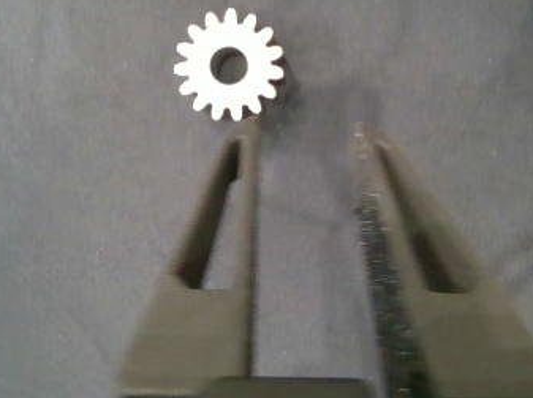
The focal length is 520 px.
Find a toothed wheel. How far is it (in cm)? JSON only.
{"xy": [226, 40], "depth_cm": 20.6}
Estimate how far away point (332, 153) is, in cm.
22.7
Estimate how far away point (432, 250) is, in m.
0.088
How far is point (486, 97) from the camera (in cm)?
22.1
